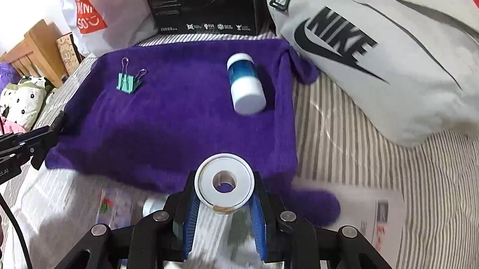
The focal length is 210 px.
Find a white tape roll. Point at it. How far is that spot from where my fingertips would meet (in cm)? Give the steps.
Where the fingertips would meet: pixel (226, 181), depth ~ 12.9 cm
White tape roll: pixel (219, 169), depth ~ 10.2 cm
Forward = object depth - fingertip depth = 10.2 - 12.9 = -2.7 cm
Right of the fingertips ~ -0.4 cm
Down from the fingertips ~ -1.4 cm
Total distance = sqrt(forward**2 + right**2 + down**2) = sqrt((-2.7)**2 + (-0.4)**2 + (-1.4)**2) = 3.1 cm
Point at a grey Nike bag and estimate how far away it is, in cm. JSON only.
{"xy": [382, 19], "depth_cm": 13.6}
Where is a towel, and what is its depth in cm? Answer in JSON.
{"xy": [145, 138], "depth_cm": 23.8}
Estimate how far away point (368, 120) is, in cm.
20.9
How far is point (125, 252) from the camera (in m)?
0.061
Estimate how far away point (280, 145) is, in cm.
17.5
